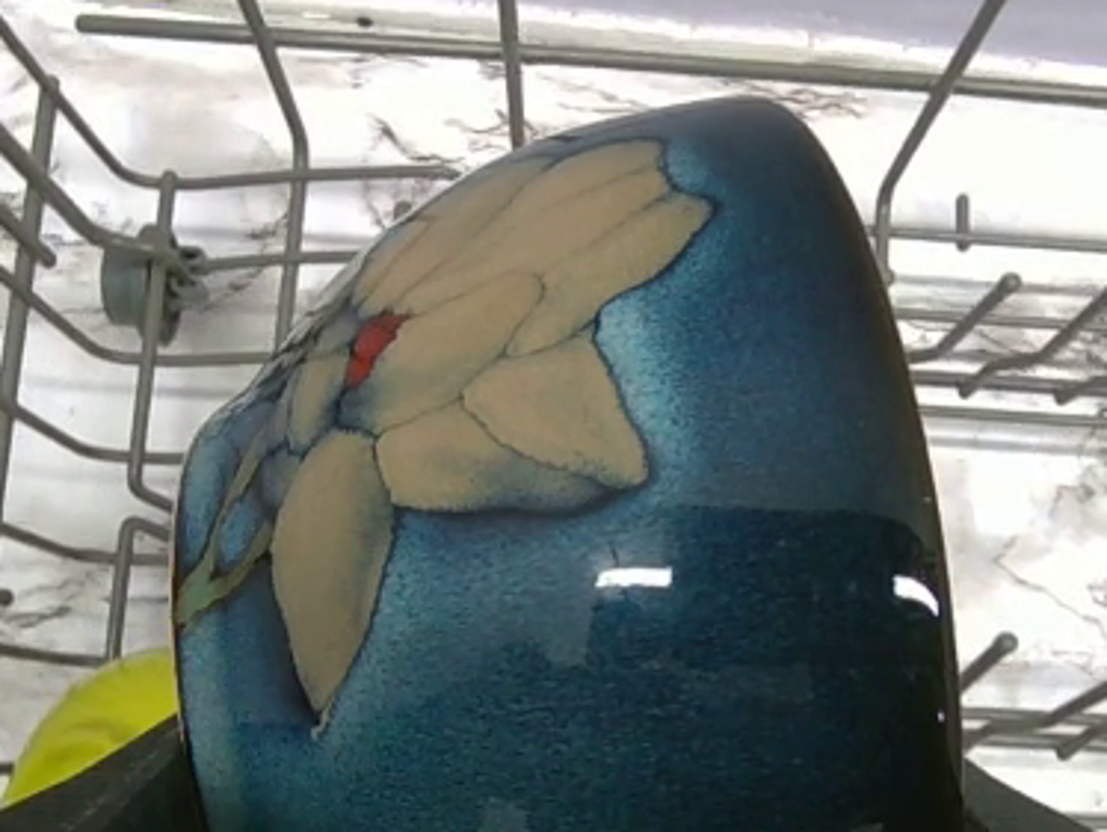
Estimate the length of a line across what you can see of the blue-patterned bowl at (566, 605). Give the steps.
Physical size ≈ 7.4 cm
Edge pixels: (177, 653), (944, 592)
Size in the image = sqrt((944 - 177)^2 + (653 - 592)^2) = 769 px
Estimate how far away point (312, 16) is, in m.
0.399
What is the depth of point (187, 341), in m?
0.378
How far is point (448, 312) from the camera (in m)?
0.109
